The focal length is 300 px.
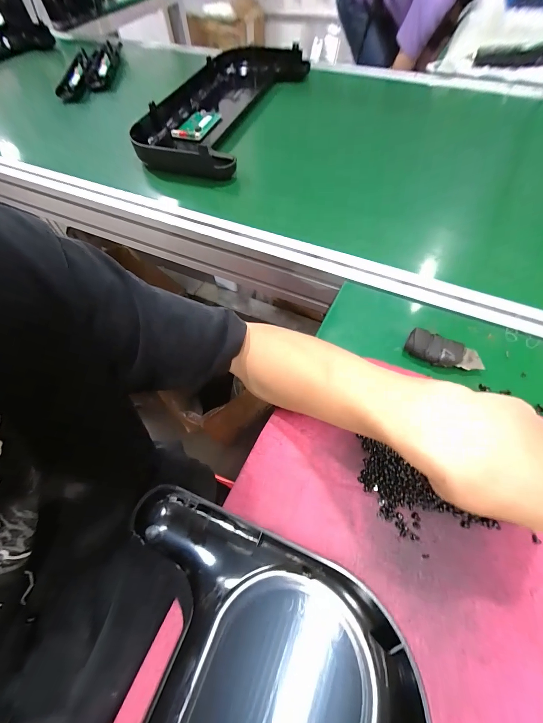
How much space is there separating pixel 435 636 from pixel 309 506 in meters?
0.111

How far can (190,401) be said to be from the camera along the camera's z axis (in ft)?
3.454

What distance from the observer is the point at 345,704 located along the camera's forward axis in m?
0.186

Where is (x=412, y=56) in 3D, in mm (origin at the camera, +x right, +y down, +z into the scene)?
(584, -1264, 1231)

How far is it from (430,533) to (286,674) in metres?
0.138

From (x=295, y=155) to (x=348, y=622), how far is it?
1.058 m

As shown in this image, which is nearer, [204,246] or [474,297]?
[474,297]

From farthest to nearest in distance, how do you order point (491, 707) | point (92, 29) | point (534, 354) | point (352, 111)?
1. point (92, 29)
2. point (352, 111)
3. point (534, 354)
4. point (491, 707)

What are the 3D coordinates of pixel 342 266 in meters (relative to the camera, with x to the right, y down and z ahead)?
(0.093, -0.124, 0.390)

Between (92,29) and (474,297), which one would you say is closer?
(474,297)

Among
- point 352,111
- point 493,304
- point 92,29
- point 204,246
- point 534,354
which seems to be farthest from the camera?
point 92,29

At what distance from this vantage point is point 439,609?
0.205 m

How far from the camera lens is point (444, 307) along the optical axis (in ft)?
1.148

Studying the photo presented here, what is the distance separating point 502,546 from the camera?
22.0cm

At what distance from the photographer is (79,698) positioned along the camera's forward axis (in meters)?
0.319

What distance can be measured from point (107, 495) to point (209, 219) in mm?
388

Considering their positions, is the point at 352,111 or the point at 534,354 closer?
the point at 534,354

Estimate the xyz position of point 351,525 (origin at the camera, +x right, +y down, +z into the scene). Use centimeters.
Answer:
(6.2, 12.8, 23.2)

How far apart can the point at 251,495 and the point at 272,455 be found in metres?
0.037

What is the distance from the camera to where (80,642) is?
32.1cm

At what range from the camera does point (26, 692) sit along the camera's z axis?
0.307 metres

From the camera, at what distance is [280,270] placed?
424 millimetres

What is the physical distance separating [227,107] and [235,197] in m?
0.372
